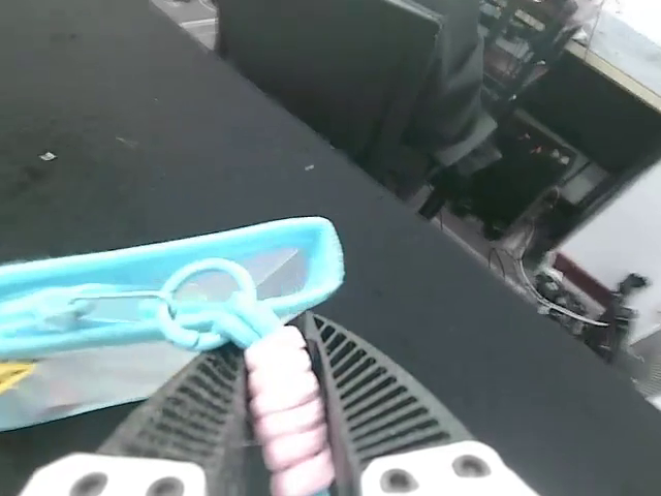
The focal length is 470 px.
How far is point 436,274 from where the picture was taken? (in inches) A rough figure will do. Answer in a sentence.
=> The camera is 18 in from point 436,274.
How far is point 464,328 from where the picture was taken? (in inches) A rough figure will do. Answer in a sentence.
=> The camera is 17 in from point 464,328.
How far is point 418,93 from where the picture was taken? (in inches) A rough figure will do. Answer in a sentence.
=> The camera is 26 in from point 418,93.
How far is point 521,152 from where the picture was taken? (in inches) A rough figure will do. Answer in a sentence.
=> The camera is 52 in from point 521,152.
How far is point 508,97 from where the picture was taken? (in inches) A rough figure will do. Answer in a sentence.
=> The camera is 41 in from point 508,97.
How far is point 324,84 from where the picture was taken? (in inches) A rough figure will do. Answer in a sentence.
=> The camera is 27 in from point 324,84.
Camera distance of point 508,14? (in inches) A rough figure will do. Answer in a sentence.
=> I'd estimate 38 in.
